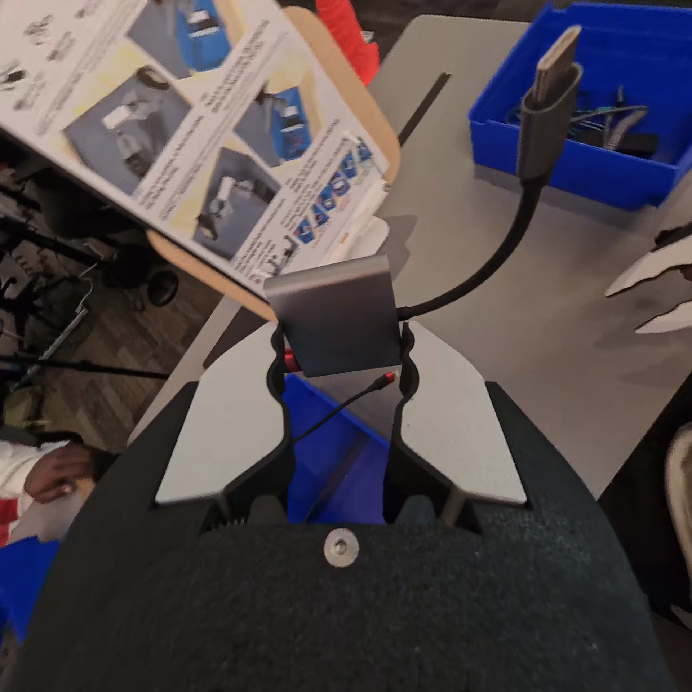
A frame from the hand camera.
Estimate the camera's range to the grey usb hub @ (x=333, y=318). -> It's 12.6 cm away.
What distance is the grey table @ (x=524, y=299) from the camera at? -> It's about 46.2 cm away.
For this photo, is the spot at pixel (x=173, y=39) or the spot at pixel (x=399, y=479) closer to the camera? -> Going with the spot at pixel (x=399, y=479).
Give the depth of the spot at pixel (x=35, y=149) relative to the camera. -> It's 29.0 cm away.
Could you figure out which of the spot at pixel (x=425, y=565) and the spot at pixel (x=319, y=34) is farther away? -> The spot at pixel (x=319, y=34), it's more distant.
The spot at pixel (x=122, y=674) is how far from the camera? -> Roughly 3.7 cm from the viewpoint.
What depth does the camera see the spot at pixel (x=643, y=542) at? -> Somewhere near 44.8 cm.
